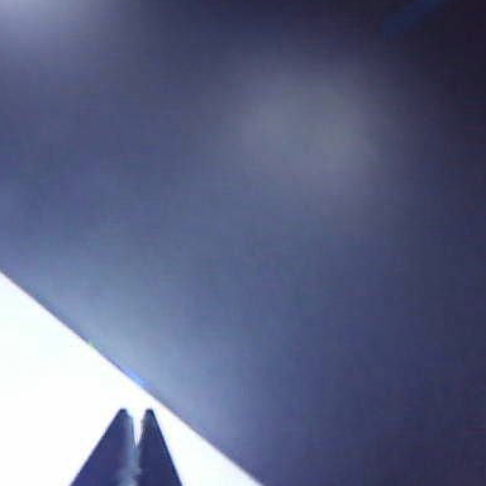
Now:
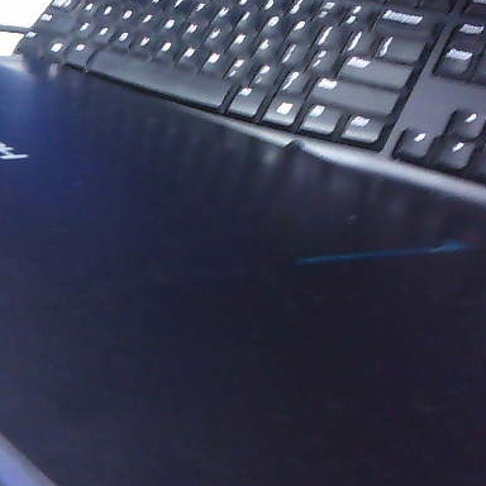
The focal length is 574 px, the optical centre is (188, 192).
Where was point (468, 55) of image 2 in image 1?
out of view
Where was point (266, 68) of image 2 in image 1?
out of view
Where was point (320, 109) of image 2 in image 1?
out of view
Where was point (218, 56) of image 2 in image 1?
out of view
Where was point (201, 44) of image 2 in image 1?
out of view
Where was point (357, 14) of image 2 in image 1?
out of view
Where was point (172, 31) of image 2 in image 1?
out of view
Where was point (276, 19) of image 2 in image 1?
out of view
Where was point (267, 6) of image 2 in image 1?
out of view
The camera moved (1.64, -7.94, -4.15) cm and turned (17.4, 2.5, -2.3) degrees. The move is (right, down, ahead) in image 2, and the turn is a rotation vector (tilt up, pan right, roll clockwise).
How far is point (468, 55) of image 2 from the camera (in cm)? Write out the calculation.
Same point in image 1: out of view, so can't triangulate
Depth by eye: about 31.4 cm
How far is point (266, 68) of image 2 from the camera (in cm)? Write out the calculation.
Same point in image 1: out of view, so can't triangulate
Depth by eye: about 35.0 cm
